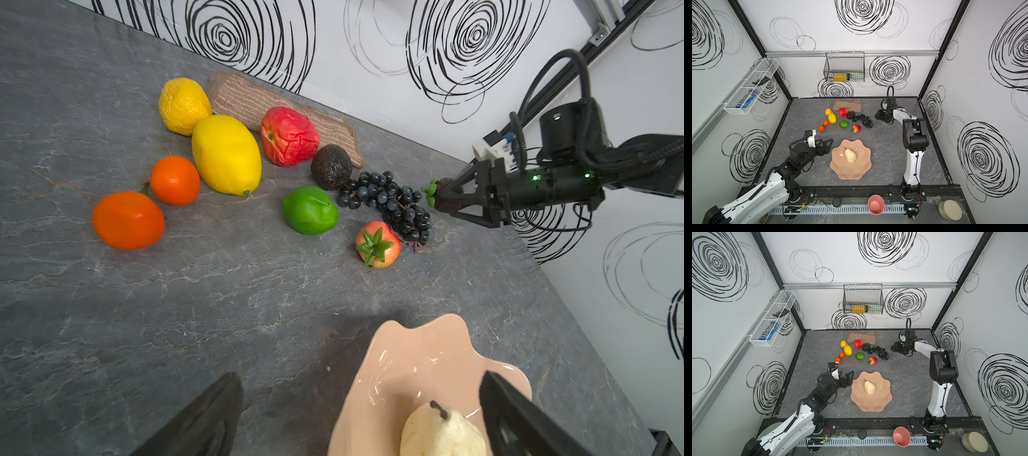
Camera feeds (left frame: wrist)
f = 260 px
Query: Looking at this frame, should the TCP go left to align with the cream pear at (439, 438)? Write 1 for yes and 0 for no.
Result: 0
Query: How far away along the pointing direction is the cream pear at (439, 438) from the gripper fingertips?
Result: roughly 4.0 centimeters
